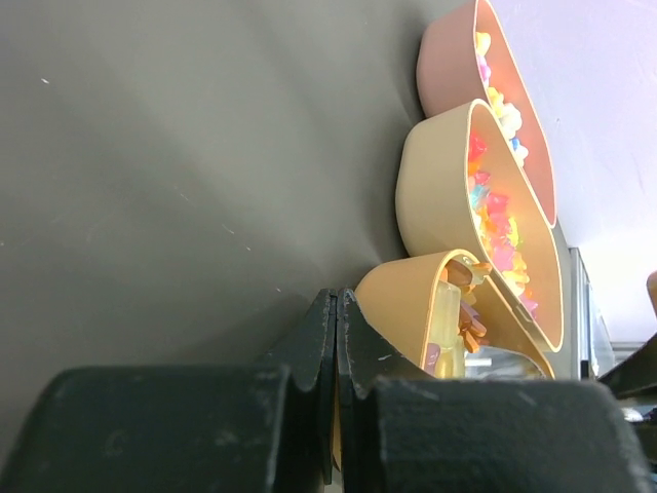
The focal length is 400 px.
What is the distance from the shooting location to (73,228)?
0.303ft

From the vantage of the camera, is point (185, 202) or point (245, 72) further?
point (245, 72)

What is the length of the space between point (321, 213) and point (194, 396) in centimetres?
13.5

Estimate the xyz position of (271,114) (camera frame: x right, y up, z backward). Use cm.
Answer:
(-2.3, 5.0, -15.0)

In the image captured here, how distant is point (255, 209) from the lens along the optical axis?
0.449 ft

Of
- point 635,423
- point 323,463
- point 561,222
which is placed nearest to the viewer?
point 323,463

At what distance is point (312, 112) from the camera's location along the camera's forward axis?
170 mm

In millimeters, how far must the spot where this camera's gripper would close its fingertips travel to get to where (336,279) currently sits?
18

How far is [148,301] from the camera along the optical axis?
0.104 metres

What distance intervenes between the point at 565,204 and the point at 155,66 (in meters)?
0.678

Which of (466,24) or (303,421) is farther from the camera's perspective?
(466,24)

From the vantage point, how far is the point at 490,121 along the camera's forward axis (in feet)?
0.777

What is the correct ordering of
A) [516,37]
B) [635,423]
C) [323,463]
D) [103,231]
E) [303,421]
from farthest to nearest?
1. [516,37]
2. [635,423]
3. [103,231]
4. [323,463]
5. [303,421]

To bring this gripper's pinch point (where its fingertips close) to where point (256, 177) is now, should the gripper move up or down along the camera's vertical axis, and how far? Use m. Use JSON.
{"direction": "up", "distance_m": 0.043}

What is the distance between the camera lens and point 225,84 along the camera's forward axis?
0.442ft

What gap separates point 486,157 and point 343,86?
0.119 meters

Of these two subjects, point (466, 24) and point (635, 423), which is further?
point (466, 24)

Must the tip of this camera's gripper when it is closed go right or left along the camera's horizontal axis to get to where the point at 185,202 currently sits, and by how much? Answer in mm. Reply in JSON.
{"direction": "left", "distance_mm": 44}

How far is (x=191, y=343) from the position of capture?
111 mm

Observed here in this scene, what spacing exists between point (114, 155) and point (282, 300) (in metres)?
0.069

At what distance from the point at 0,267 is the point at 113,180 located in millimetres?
32

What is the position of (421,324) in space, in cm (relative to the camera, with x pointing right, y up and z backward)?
(2.9, -2.6, -13.4)

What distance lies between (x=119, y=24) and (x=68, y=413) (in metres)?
0.113

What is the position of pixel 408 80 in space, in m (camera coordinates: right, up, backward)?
(0.047, 0.105, -0.252)

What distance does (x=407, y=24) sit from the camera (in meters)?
0.266

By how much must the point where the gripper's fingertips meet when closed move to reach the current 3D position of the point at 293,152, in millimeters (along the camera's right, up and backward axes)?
(-17, 56, -8)

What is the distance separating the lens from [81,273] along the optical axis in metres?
0.092
